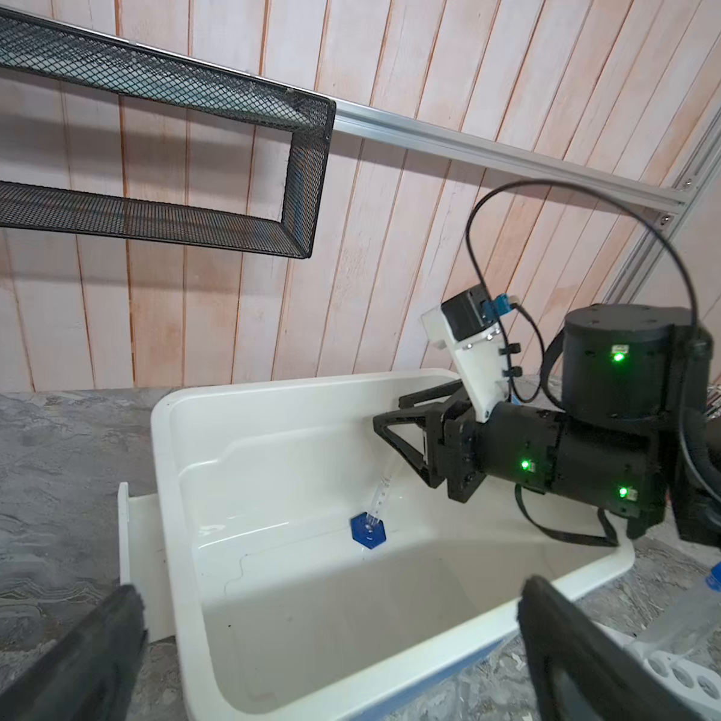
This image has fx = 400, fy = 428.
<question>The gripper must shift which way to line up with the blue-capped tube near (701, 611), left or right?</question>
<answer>right</answer>
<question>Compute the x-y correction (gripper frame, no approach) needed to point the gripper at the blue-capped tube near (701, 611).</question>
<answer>right 306 millimetres, then down 223 millimetres</answer>
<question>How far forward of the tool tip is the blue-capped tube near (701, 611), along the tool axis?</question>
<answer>147 millimetres</answer>
